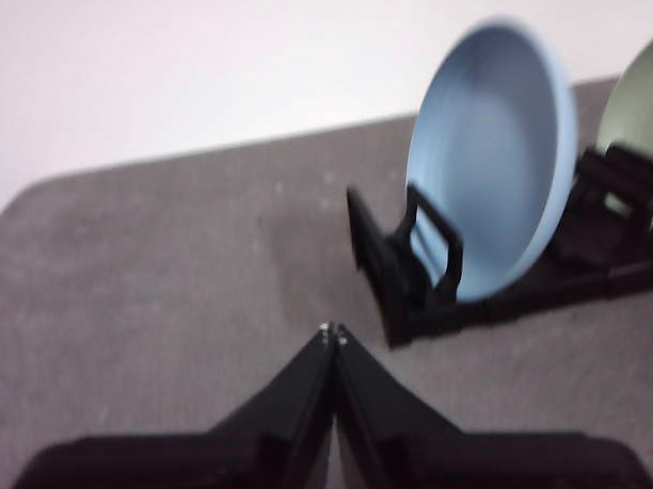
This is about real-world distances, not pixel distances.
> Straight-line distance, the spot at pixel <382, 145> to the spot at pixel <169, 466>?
0.661 meters.
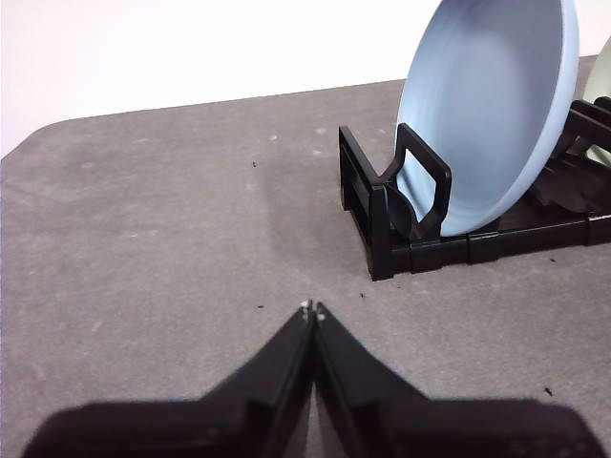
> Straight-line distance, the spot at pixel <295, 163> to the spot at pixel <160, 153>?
0.185 meters.
